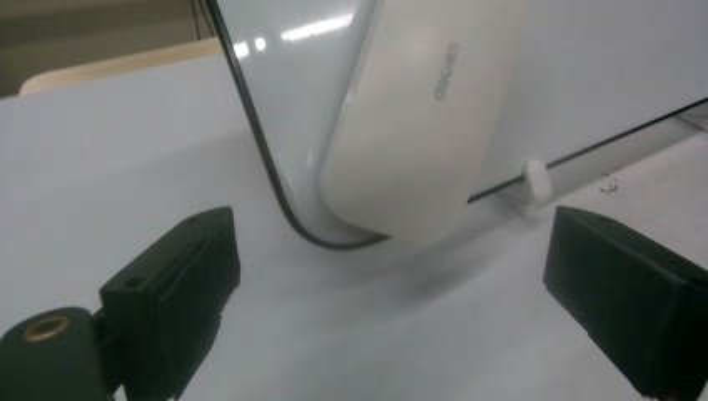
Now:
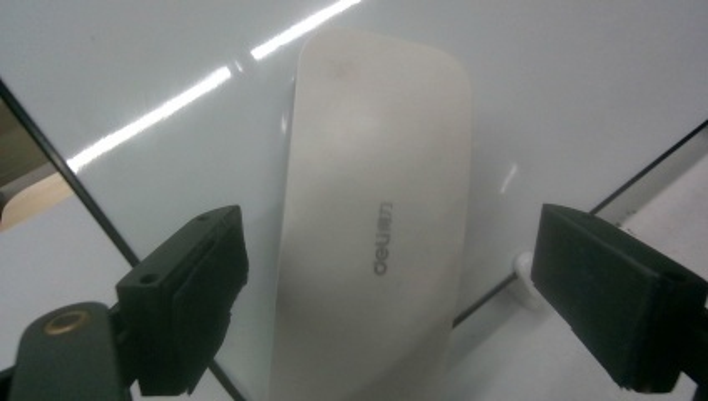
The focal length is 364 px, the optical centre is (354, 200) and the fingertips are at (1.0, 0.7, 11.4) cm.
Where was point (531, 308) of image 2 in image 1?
[527, 217]
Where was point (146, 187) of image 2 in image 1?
out of view
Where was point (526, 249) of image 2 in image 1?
[535, 158]
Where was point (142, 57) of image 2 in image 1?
out of view
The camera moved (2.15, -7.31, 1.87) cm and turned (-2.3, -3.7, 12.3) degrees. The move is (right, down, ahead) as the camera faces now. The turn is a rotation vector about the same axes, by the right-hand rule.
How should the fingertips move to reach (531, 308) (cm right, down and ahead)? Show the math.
In image 1: (527, 217)
Lens distortion: small
Corrected for the turn = (527, 217) rotated by (2.3, 3.7, -12.3) degrees = (555, 162)
Parallax in y = 162 - 308 = -146 px
Pixels from centre = 162 - 200 = -38 px
Depth = (focal length * move down - pixels from centre * move ahead) / parallax = (364 * (-7.31) - (-38) * 1.87) / (-146) = (-2660.84 - (-71.06)) / (-146) = -2589.78 / (-146) = 17.7 cm
Right of the camera = (x - centre x) * depth / focal length = (531 - 354) * 17.7 / 364 = 8.6 cm
Down from the camera = (y - centre y) * depth / focal length = (308 - 200) * 17.7 / 364 = 5.3 cm
Offset = (right, down, depth) - fingertips = (8.6, 5.3, 17.7) - (1.0, 0.7, 11.4) = (7.6, 4.6, 6.3) cm
If I closed now, would that point be between the fingertips? no
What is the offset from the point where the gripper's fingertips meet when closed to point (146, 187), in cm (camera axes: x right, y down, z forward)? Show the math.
In image 1: out of view, so can't triangulate
Depth: about 12.2 cm
Right of the camera = (x - centre x) * depth / focal length = (146 - 354) * 12.2 / 364 = -7.0 cm
Down from the camera = (y - centre y) * depth / focal length = (187 - 200) * 12.2 / 364 = -0.4 cm
Offset = (right, down, depth) - fingertips = (-7.0, -0.4, 12.2) - (1.0, 0.7, 11.4) = (-8.0, -1.1, 0.8) cm
If I closed now, would that point be between the fingertips? no
